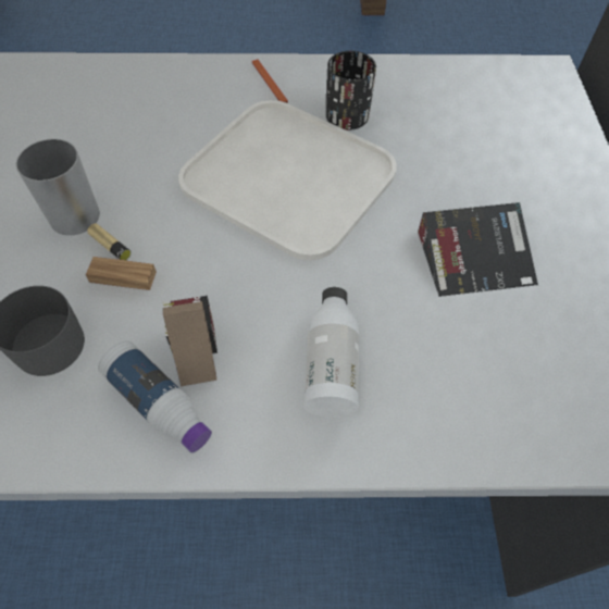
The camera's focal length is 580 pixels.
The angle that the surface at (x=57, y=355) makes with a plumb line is 2°.
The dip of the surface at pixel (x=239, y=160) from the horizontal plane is 0°.
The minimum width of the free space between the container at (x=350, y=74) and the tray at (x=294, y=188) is 8 millimeters.
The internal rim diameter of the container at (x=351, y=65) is 65 millimeters.
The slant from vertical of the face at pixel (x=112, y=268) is 90°.
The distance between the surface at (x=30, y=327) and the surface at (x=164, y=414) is 220 millimeters.
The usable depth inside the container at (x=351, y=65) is 85 millimeters.
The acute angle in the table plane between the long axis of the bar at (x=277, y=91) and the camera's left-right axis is 64°.
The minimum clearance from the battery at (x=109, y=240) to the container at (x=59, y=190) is 10 millimeters.
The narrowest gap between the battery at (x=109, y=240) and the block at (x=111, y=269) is 6 millimeters.
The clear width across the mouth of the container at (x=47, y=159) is 69 millimeters.
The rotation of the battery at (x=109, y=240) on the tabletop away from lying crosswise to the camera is 41°.
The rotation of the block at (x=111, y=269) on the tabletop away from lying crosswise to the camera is 8°.
